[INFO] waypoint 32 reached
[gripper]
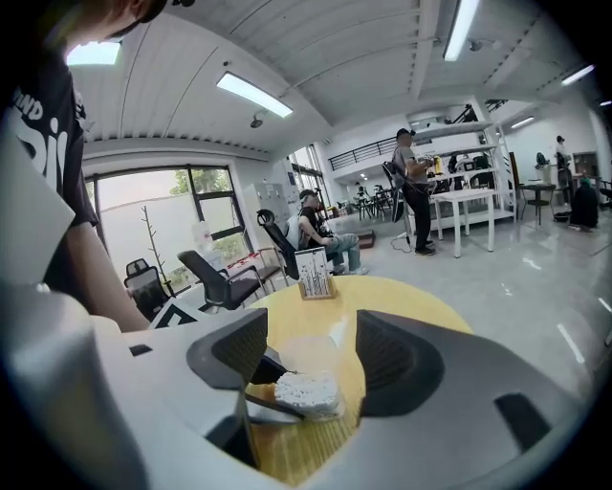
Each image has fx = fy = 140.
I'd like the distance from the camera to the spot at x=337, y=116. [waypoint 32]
Maybe 260.3 cm.

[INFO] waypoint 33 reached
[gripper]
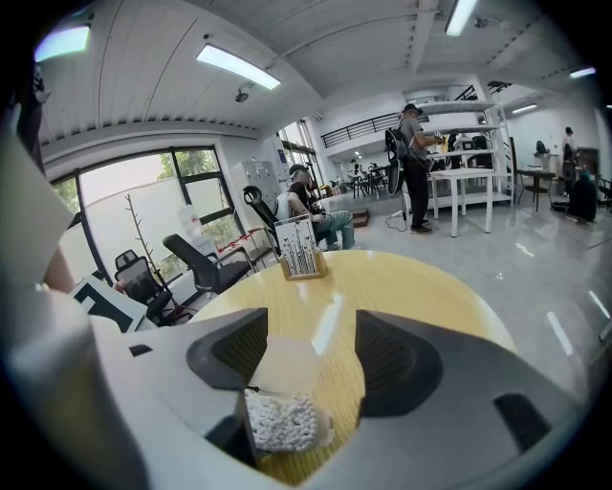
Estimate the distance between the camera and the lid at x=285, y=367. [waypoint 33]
15.5 cm from the camera.

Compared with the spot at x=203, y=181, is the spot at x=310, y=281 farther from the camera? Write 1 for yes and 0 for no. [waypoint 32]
0

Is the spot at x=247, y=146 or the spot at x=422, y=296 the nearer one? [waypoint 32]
The spot at x=422, y=296 is nearer.

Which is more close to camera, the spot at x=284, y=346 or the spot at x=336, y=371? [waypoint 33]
That would be the spot at x=336, y=371.

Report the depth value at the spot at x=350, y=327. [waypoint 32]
The spot at x=350, y=327 sits about 26.8 cm away.

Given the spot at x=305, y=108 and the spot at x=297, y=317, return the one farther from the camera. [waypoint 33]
The spot at x=305, y=108, I'd say.

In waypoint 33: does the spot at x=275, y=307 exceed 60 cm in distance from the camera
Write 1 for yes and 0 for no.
0

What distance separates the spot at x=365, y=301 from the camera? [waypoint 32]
The spot at x=365, y=301 sits about 32.9 cm away.

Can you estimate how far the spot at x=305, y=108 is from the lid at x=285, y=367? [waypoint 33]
About 385.4 cm, straight-line.

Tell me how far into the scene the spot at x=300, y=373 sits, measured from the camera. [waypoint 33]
About 14.5 cm from the camera.

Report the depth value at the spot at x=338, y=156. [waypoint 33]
Somewhere near 455.5 cm.

